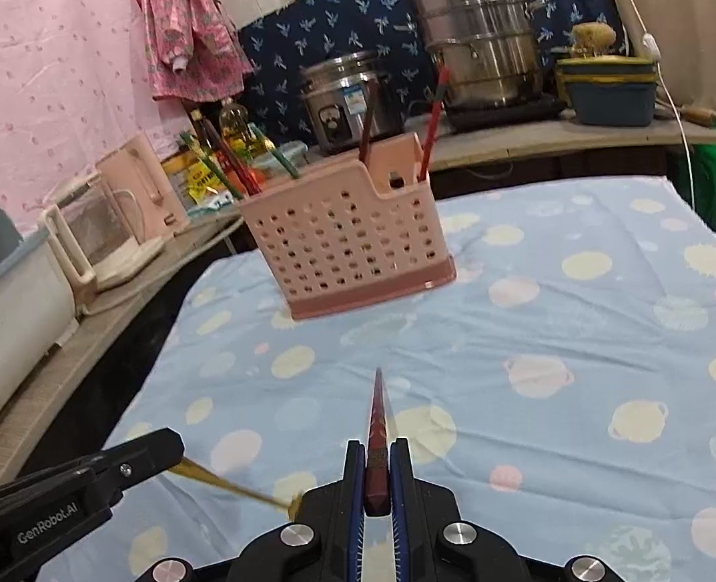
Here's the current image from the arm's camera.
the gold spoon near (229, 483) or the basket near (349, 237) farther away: the basket
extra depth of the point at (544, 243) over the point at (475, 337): 0.093 meters
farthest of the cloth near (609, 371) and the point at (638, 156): the point at (638, 156)
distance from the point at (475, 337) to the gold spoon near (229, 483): 0.225 meters
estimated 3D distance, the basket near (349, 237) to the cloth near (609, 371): 0.258 meters
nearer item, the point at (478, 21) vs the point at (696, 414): the point at (696, 414)
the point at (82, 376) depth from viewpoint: 0.451 meters
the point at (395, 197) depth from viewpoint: 0.374 meters
